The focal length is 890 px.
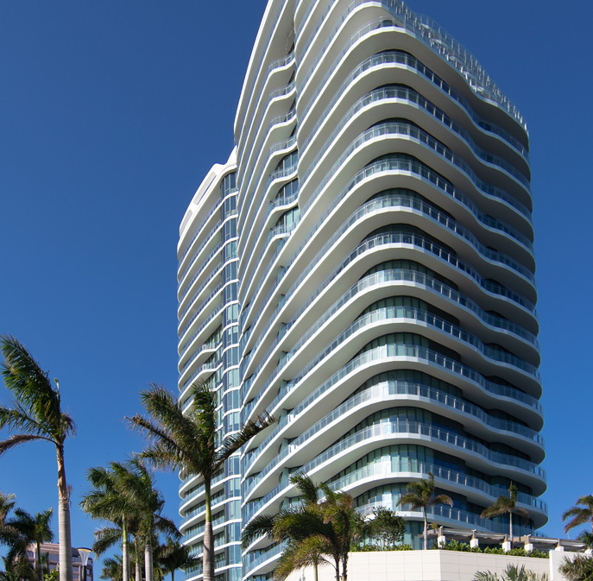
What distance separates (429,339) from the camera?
71.4 metres

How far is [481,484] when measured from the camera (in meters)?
67.6

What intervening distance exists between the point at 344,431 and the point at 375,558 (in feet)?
86.1

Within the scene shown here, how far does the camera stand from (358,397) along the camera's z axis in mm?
69111

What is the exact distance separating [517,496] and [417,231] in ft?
78.0

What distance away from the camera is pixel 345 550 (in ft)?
117

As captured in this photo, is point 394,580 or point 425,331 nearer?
point 394,580

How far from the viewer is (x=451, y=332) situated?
71.8m

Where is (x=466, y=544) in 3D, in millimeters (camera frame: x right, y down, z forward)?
(10290, 15349, 52352)

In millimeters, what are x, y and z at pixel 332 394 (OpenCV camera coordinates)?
(3053, 8646, 73682)

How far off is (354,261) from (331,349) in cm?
777

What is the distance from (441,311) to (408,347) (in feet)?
22.7

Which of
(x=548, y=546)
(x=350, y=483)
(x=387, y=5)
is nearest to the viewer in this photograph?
(x=548, y=546)

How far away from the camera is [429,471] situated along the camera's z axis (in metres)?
64.8

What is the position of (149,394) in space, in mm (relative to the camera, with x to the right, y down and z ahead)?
(-5620, 4037, 34473)

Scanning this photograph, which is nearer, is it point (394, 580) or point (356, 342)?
point (394, 580)

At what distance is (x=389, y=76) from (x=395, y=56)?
1.68 metres

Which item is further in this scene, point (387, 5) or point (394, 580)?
point (387, 5)

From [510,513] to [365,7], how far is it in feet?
144

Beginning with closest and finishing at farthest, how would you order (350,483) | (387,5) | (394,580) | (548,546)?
(394,580) → (548,546) → (350,483) → (387,5)

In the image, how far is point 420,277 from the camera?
71.2 m

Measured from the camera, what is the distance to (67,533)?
1154 inches

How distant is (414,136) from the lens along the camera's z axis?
74372 mm
